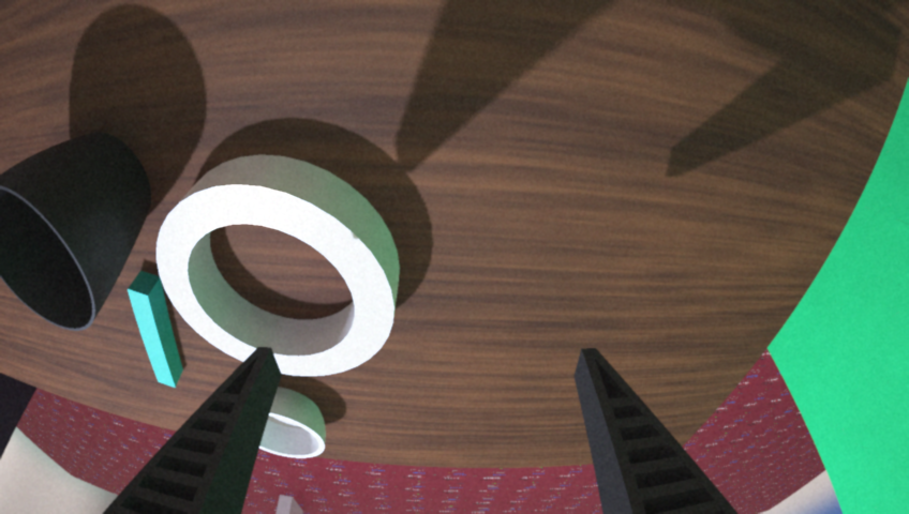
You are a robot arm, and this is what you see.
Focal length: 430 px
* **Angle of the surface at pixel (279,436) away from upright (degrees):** 15 deg
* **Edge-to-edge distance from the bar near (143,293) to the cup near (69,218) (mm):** 25 millimetres
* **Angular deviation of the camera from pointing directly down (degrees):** 39 deg
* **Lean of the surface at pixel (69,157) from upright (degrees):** 9 deg
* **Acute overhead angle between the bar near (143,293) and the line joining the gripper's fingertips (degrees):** 71 deg
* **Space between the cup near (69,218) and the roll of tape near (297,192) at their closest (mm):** 12 millimetres
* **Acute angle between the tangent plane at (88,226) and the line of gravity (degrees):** 5 deg
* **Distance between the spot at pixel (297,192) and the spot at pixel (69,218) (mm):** 85 millimetres
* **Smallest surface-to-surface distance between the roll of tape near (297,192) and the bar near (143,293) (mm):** 26 millimetres
